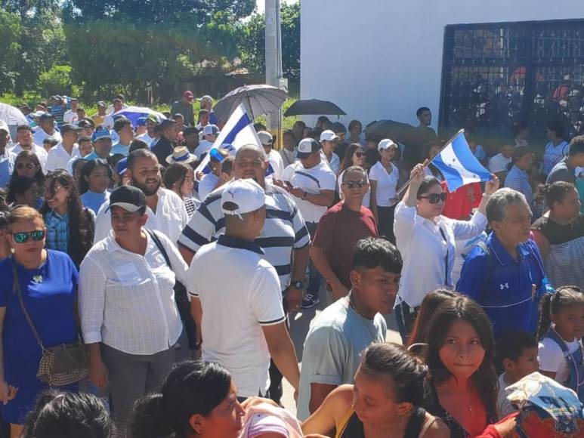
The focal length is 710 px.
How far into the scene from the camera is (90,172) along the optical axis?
5.88 metres

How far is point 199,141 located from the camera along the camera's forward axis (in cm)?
1032

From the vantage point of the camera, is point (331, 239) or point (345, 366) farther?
point (331, 239)

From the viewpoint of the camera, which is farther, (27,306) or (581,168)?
(581,168)

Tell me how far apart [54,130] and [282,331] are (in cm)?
1019

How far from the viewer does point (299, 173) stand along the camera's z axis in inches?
296

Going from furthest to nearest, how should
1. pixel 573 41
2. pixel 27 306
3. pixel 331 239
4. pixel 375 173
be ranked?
pixel 573 41
pixel 375 173
pixel 331 239
pixel 27 306

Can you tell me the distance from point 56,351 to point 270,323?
1.31 meters

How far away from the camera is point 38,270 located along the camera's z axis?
158 inches

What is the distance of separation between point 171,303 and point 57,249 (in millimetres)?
1304

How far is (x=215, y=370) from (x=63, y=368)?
1.86 m

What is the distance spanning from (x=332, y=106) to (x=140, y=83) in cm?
2120

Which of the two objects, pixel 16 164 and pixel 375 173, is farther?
pixel 375 173

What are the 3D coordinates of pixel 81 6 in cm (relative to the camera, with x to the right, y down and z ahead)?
(-1122, -1136, 3784)

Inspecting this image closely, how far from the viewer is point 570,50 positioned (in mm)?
11586

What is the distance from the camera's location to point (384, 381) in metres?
2.44

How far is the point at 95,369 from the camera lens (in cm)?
396

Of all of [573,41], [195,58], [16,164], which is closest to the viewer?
[16,164]

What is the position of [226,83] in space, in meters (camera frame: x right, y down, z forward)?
(-3.05, -6.30, 32.91)

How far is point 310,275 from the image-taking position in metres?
7.73

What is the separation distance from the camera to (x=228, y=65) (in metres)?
35.2

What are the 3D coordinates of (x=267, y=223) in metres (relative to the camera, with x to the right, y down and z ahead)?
(-0.16, 0.03, 4.64)

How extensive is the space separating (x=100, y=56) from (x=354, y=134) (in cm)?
2324
